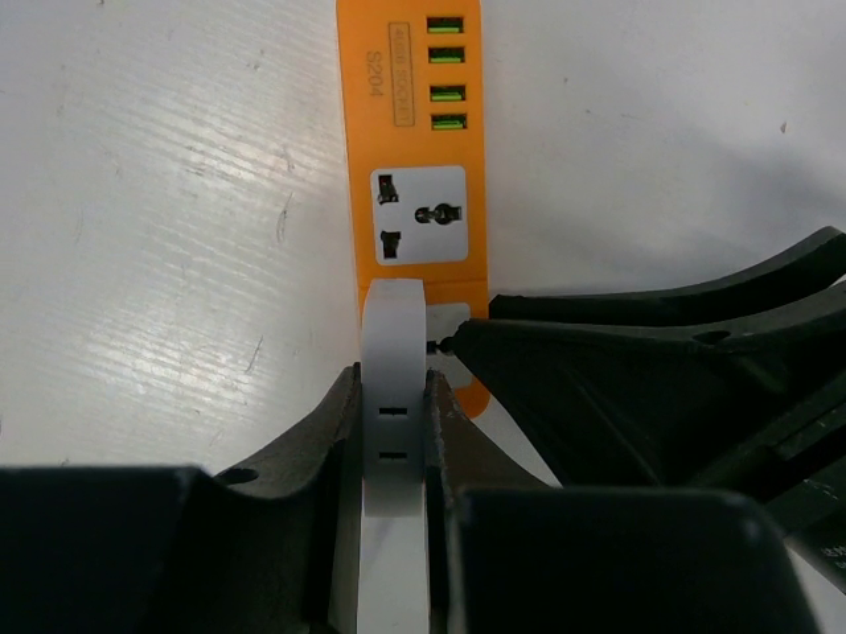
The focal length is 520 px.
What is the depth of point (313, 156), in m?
0.20
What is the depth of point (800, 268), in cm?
16.0
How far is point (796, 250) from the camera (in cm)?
16.7
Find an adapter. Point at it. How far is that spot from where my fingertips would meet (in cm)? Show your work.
Where the fingertips would meet: at (400, 381), depth ~ 14.9 cm
Adapter: at (410, 52), depth ~ 17.2 cm
Ahead = object depth - fingertip depth = 17.2 - 14.9 = 2.3 cm
Right of the fingertips ~ 0.2 cm
Down from the fingertips ~ -10.8 cm
Total distance = sqrt(ahead**2 + right**2 + down**2) = sqrt(2.3**2 + 0.2**2 + (-10.8)**2) = 11.0 cm
